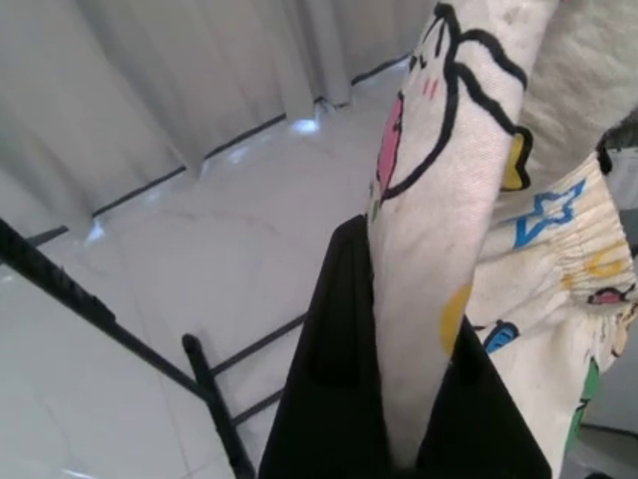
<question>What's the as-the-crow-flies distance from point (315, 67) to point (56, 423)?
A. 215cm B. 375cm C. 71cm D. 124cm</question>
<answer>D.</answer>
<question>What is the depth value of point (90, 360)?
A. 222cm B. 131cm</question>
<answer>B.</answer>
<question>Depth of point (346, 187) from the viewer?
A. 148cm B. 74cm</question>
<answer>A.</answer>
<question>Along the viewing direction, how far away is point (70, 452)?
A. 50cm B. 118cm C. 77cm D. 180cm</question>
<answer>B.</answer>
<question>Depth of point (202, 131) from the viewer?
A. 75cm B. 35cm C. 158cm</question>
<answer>C.</answer>
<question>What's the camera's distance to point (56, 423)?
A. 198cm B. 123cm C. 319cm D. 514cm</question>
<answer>B.</answer>
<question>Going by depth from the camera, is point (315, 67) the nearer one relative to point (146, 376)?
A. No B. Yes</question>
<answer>A.</answer>
